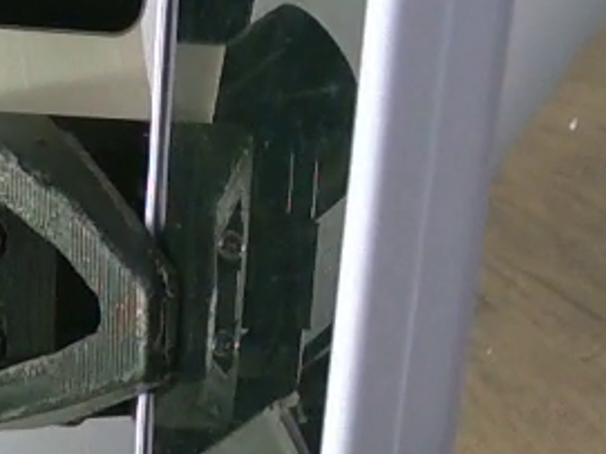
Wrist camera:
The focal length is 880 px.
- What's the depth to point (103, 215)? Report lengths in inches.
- 5.4 in
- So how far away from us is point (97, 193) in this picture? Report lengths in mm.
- 142 mm
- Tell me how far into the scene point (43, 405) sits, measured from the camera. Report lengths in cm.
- 15.1 cm
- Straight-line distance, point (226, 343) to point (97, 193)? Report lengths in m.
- 0.036 m
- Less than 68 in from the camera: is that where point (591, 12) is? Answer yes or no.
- Yes
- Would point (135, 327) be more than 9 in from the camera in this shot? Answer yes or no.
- No
